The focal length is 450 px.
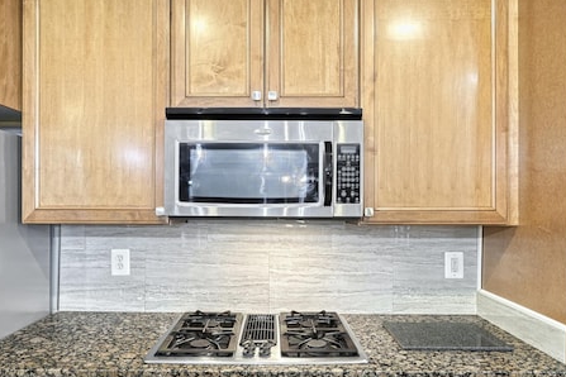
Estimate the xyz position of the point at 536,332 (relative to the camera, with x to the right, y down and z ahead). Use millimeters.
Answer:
(895, 510, 1593)

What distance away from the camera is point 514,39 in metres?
1.79

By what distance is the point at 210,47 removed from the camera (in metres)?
1.75

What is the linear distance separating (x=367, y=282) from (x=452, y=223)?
1.69 feet

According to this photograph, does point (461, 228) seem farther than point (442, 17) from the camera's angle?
Yes

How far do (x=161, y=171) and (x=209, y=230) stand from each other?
45 centimetres

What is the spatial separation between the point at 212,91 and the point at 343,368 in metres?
1.11

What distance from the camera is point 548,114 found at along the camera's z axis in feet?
5.19

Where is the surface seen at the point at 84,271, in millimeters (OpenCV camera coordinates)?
(-929, 388, 2049)

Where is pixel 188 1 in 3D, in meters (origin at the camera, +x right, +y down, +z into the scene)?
(-0.37, -0.72, 1.76)

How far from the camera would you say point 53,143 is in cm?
172

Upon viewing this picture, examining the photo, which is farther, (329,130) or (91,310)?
(91,310)

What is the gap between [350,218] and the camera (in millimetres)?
1779

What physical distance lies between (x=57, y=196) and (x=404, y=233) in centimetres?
150

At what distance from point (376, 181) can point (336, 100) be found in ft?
1.14

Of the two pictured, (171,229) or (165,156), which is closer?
(165,156)

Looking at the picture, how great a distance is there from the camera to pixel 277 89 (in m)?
1.75

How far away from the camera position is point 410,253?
2.10m

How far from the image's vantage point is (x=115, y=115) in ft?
5.69

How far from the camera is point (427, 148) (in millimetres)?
1761

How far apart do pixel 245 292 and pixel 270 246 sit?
249 millimetres
